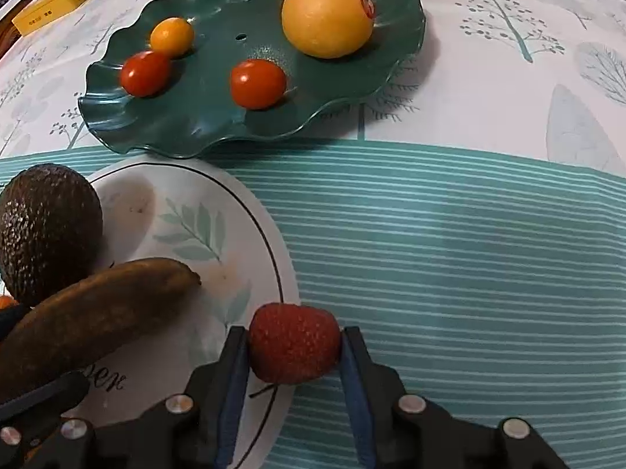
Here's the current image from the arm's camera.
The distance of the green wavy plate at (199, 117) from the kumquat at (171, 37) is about eight centimetres.
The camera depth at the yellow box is thirty-eight centimetres.
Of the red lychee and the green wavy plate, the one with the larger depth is the green wavy plate.
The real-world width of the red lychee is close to three centimetres.
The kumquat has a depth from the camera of twenty-one centimetres.
